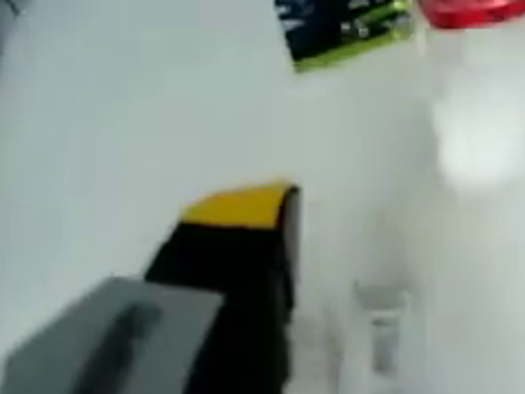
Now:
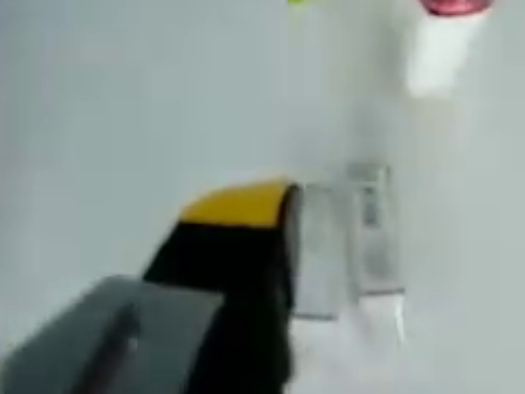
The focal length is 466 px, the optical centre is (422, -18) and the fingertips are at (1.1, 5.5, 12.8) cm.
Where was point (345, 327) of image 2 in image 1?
out of view
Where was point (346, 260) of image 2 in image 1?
out of view
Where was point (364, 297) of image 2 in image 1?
out of view
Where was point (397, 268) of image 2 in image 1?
out of view
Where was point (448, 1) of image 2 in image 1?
out of view
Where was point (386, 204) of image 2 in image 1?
[408, 343]
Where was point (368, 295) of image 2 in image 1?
out of view
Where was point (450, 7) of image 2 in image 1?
[468, 6]
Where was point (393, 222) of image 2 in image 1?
[415, 368]
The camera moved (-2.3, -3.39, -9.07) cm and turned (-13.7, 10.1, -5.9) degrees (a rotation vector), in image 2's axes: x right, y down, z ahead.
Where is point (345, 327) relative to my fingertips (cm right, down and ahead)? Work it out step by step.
In image 1: out of view, so can't triangulate
Estimated depth ≈ 22.4 cm
Right of the camera ≈ -4.8 cm
Down from the camera ≈ 21.1 cm
Offset = (right, down, depth) - fingertips = (-4.8, 21.1, 22.4) - (1.1, 5.5, 12.8) = (-5.9, 15.6, 9.6) cm
Between the fingers? no
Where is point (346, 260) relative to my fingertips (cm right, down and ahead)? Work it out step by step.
In image 1: out of view, so can't triangulate
Estimated depth ≈ 24.3 cm
Right of the camera ≈ -4.6 cm
Down from the camera ≈ 16.9 cm
Offset = (right, down, depth) - fingertips = (-4.6, 16.9, 24.3) - (1.1, 5.5, 12.8) = (-5.7, 11.4, 11.5) cm
Between the fingers? no
